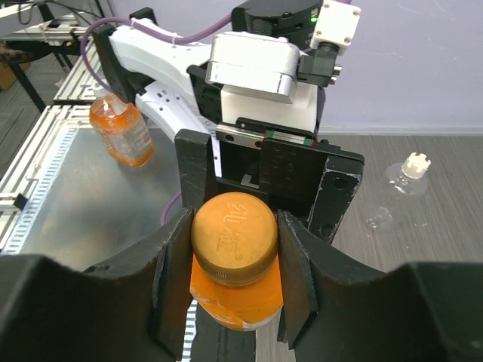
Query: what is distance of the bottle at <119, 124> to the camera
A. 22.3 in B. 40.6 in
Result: A
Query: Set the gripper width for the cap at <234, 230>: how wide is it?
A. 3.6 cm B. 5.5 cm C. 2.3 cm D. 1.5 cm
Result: A
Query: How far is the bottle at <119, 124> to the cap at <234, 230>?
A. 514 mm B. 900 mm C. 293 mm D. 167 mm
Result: A
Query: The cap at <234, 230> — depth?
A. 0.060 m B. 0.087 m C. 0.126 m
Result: C
